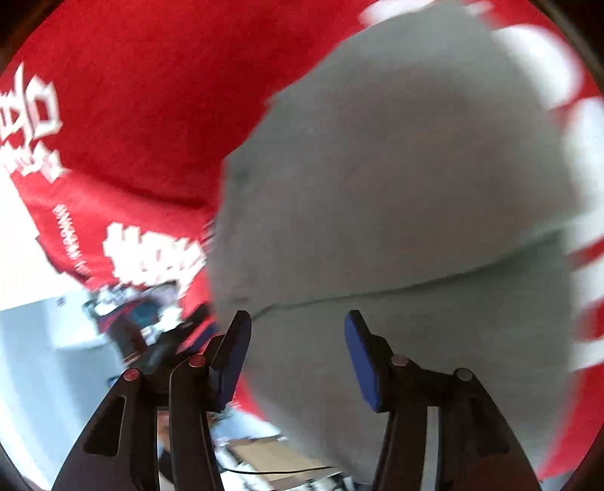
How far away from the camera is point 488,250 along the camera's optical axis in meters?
0.079

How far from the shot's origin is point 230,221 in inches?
11.06

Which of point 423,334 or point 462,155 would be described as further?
point 423,334

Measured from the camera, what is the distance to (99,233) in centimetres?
43.5

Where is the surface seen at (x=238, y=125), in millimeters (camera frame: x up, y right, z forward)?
(156, -70, 240)

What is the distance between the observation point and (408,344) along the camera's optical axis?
120 mm

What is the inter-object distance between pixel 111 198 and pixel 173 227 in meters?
0.181

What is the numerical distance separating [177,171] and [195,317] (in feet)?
0.667

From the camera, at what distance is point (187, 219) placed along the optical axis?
0.427 m

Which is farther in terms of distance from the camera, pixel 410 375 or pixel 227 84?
pixel 227 84

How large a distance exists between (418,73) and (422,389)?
0.504 feet

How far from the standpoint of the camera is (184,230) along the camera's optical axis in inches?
19.10

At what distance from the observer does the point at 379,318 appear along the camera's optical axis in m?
0.136

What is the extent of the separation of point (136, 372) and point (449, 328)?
0.146 meters

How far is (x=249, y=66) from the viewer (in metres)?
0.169

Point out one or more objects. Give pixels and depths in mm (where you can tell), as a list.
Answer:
- pale floor (45, 359)
- red cloth (132, 94): 151 mm

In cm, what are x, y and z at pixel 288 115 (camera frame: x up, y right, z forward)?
(12.4, -0.7, 17.8)

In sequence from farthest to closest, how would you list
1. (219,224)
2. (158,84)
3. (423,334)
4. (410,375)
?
(219,224) > (158,84) > (423,334) > (410,375)
